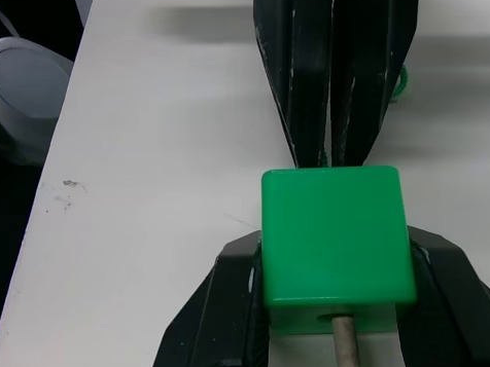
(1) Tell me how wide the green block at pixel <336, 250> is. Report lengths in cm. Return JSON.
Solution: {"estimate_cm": 2.7}
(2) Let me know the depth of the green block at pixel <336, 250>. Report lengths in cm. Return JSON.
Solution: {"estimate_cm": 7.5}
